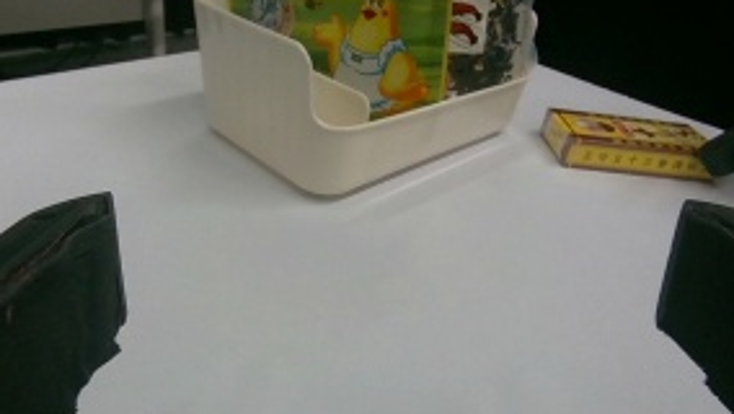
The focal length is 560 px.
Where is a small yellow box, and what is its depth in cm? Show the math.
Location: (644, 146)
Edges: (545, 136), (697, 151)
Apparent size = √((697 - 545)² + (151 - 136)²) = 153 px
Actual size ≈ 10.9 cm
Distance = focal length · actual size / apparent size = 560 · 10.9 / 153 = 39.9 cm
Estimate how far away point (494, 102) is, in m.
0.403
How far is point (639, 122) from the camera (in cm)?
44.8
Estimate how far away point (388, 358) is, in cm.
23.6
